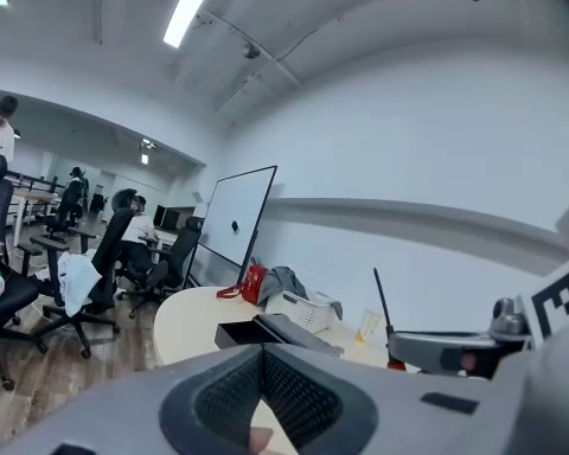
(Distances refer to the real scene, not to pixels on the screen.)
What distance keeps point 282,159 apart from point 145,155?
173.81 inches

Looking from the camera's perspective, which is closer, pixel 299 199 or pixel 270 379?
pixel 270 379

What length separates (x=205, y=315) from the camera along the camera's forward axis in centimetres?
51.8

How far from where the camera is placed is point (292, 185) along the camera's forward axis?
1460 millimetres

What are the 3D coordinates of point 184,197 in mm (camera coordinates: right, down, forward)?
(-2176, -722, 3579)

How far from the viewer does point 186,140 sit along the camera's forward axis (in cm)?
256.7

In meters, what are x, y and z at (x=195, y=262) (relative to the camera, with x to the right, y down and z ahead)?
(-1.467, 0.555, 2.662)

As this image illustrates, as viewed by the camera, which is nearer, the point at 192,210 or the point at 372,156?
the point at 372,156

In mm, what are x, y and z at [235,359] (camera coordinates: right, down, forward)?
(-25, 71, 78)

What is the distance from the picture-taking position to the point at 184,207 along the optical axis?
11.201 ft

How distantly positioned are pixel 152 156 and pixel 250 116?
3.29 m

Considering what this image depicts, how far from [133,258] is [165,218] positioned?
2.34 m

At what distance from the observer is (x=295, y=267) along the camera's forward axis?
133.1 centimetres

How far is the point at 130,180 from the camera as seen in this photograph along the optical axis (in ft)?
12.05

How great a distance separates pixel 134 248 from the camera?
157.6cm

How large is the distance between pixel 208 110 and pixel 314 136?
242.2cm

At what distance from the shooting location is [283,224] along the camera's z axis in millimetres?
1563

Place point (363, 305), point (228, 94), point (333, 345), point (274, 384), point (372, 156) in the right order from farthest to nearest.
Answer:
1. point (228, 94)
2. point (372, 156)
3. point (363, 305)
4. point (333, 345)
5. point (274, 384)

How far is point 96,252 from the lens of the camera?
0.68 meters

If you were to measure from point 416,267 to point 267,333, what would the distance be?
0.82 metres

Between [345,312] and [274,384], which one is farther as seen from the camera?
[345,312]

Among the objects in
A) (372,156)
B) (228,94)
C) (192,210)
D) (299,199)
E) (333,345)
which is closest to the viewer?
(333,345)

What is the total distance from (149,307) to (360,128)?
2544 mm
